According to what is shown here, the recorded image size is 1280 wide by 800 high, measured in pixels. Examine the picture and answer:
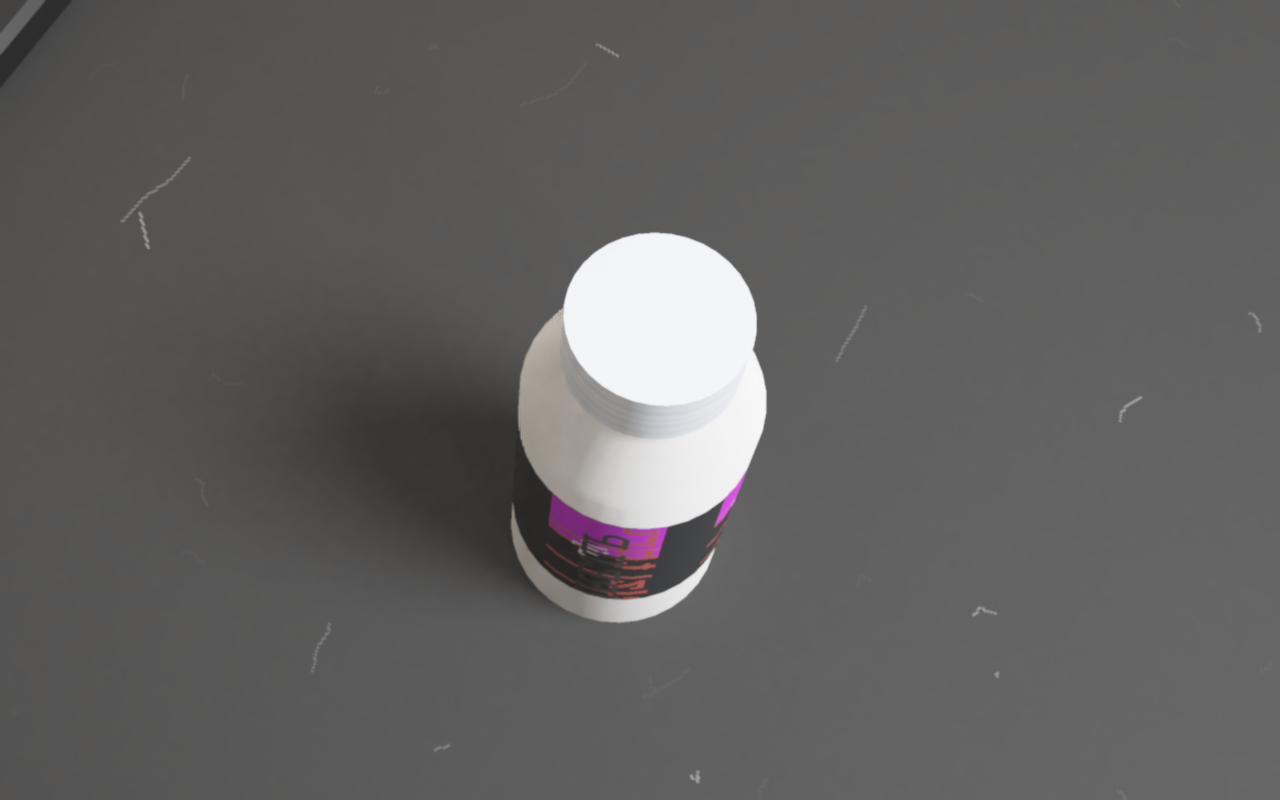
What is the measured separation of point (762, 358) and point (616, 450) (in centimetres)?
10.0

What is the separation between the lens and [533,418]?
27.2 centimetres

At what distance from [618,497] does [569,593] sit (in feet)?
0.180

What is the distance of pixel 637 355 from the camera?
0.251 m

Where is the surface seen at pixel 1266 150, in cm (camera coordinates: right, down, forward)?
(15.0, -6.0, 39.2)

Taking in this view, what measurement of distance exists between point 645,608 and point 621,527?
0.158 ft

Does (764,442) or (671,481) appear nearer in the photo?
(671,481)

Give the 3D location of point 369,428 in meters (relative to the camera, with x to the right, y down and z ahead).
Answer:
(-0.056, 0.006, 0.341)

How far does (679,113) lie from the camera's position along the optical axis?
14.98 inches

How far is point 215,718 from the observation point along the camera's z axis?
1.026ft

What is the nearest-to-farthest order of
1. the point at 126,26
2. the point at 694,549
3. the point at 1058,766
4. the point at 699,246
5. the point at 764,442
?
the point at 699,246 → the point at 694,549 → the point at 1058,766 → the point at 764,442 → the point at 126,26

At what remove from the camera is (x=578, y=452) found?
266 mm

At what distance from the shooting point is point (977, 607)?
1.104 feet

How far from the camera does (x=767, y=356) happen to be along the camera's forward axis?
1.169ft

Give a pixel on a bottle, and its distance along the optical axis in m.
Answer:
(635,428), 0.256 m

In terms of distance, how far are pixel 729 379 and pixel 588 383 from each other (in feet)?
0.071

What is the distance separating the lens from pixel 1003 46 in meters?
0.397
